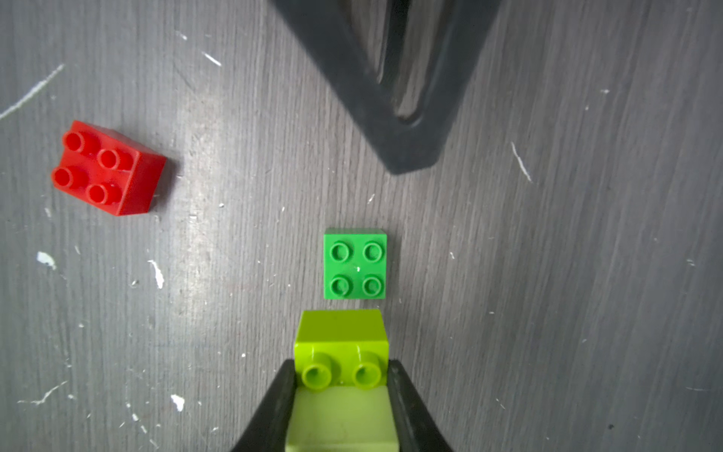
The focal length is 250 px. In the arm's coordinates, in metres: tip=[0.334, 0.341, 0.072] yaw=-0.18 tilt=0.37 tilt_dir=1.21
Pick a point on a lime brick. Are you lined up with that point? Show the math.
Lime brick: pixel (342, 419)
Going straight down, the gripper lands at: (353, 372)
Offset right in the picture ≈ -0.004 m
Offset up in the picture ≈ -0.001 m
Picture right, in the arm's axes = (cos(yaw), sin(yaw)) = (cos(-0.18), sin(-0.18)) = (0.984, -0.179)
Picture up, in the arm's axes = (-sin(yaw), cos(yaw)) = (0.179, 0.984)
Move = offset right × picture right + offset up × picture up = -0.004 × (0.984, -0.179) + (-0.001) × (0.179, 0.984) = (-0.004, 0.000) m
New position = tip + move = (0.334, 0.341) + (-0.004, 0.000) = (0.330, 0.341) m
Distance to move = √((-0.004)² + 0.000²) = 0.004 m
Lined up (within 0.02 m)? 0.004 < 0.02, so yes
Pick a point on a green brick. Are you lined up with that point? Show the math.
Green brick: pixel (355, 248)
Going straight down, the gripper lands at: (353, 372)
Offset right in the picture ≈ 0.003 m
Offset up in the picture ≈ 0.037 m
Picture right, in the arm's axes = (cos(yaw), sin(yaw)) = (cos(-0.18), sin(-0.18)) = (0.984, -0.179)
Picture up, in the arm's axes = (-sin(yaw), cos(yaw)) = (0.179, 0.984)
Move = offset right × picture right + offset up × picture up = 0.003 × (0.984, -0.179) + 0.037 × (0.179, 0.984) = (0.010, 0.036) m
New position = tip + move = (0.334, 0.341) + (0.010, 0.036) = (0.344, 0.377) m
Distance to move = √(0.010² + 0.036²) = 0.037 m
Lined up (within 0.02 m)? 0.037 ≥ 0.02, so no
